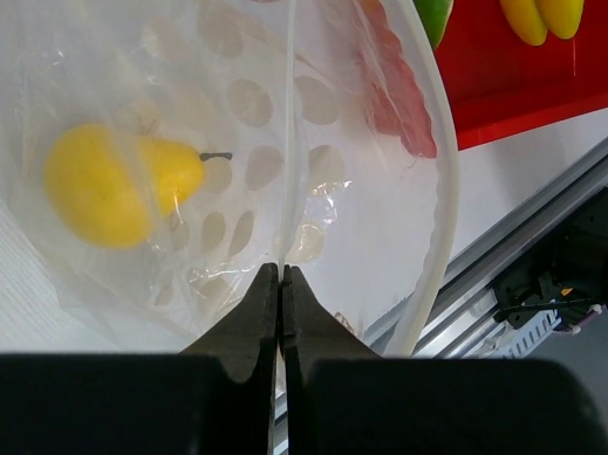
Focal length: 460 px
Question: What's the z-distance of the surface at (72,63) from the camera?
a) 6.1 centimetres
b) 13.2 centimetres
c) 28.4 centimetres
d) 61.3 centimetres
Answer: c) 28.4 centimetres

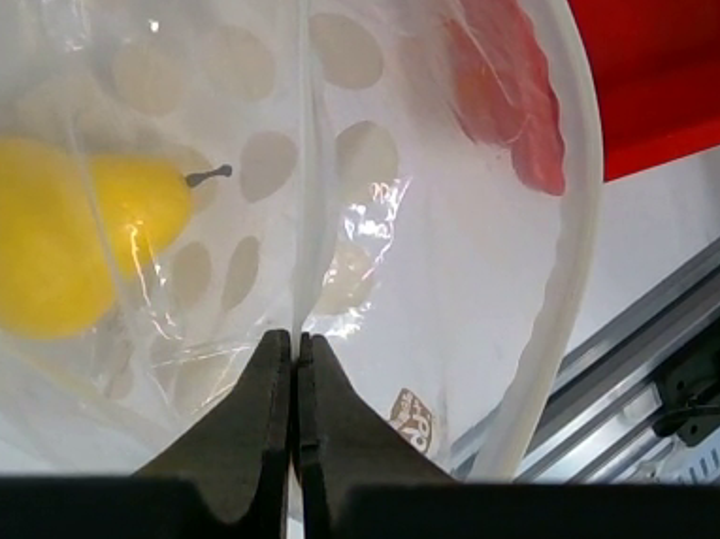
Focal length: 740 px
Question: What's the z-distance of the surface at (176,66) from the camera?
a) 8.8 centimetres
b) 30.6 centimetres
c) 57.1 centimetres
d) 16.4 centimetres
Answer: b) 30.6 centimetres

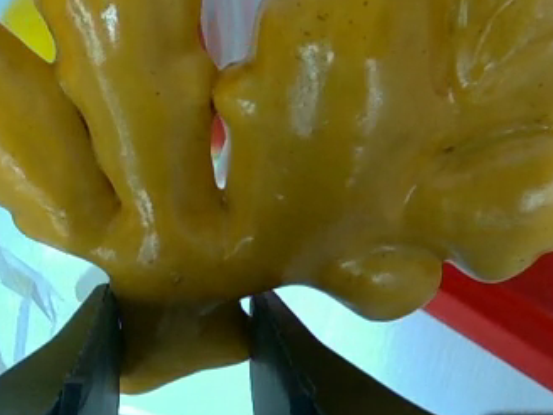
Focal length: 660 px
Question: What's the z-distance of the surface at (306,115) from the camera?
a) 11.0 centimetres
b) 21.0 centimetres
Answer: a) 11.0 centimetres

